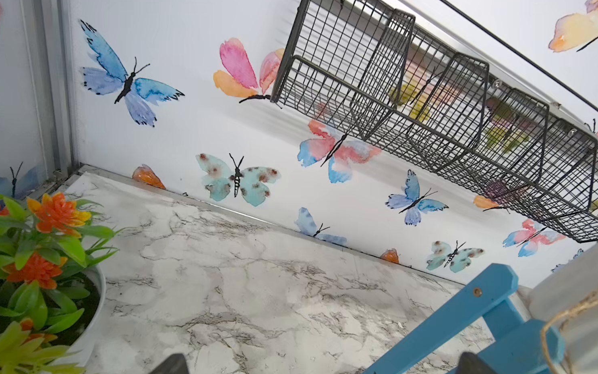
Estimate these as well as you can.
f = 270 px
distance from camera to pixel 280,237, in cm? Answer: Around 52.7 cm.
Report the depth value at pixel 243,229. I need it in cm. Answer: Around 50.7 cm.
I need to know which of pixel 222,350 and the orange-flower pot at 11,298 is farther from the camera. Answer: Pixel 222,350.
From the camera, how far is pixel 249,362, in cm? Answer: Around 33.9 cm.
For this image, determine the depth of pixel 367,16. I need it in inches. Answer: Around 14.6 in.
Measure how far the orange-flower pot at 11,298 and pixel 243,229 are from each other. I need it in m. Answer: Around 0.328 m.
